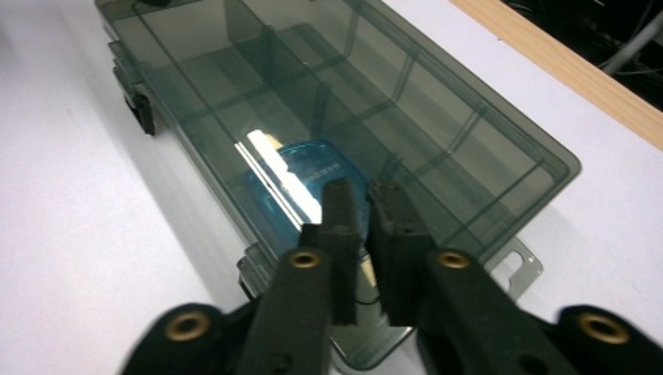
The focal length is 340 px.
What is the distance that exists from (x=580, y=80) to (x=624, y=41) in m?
1.60

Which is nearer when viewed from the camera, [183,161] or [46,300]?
[46,300]

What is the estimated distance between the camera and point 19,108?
0.17 meters

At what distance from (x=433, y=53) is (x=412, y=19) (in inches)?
4.65

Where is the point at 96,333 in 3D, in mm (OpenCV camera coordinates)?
(-88, 55, 126)

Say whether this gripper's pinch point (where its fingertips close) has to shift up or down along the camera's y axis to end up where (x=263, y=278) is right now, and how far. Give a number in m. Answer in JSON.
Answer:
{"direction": "down", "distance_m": 0.020}

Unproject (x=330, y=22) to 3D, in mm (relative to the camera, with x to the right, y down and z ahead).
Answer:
(0, -113, 234)

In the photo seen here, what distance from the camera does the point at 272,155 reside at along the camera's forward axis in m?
0.16

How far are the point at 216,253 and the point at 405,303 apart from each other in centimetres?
9.9

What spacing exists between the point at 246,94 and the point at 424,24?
0.545 feet

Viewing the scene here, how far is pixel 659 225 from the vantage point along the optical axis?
0.19 m

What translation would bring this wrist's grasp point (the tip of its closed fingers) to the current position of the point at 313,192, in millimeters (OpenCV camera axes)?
(-16, -4, 28)

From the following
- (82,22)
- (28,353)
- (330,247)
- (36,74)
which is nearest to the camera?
(330,247)

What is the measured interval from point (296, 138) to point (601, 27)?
1926mm

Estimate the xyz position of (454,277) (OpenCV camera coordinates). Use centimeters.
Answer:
(2.3, 1.7, 6.3)

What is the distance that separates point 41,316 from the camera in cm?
12.7

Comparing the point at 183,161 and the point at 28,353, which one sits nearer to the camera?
the point at 28,353

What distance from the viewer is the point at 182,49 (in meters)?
0.20

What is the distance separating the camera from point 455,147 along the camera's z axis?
0.19 m

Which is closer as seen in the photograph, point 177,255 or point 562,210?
point 177,255

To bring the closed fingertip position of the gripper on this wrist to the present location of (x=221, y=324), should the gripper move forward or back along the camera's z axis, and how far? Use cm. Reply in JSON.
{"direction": "back", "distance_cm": 5.6}

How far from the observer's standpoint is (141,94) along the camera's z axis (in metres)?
0.16

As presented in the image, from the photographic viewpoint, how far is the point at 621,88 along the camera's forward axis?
1.004 feet

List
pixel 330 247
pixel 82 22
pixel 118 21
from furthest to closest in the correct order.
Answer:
pixel 82 22 > pixel 118 21 > pixel 330 247

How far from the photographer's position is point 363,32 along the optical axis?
21.1 cm

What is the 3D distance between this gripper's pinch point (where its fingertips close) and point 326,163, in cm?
4.8

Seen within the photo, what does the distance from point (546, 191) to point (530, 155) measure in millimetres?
23
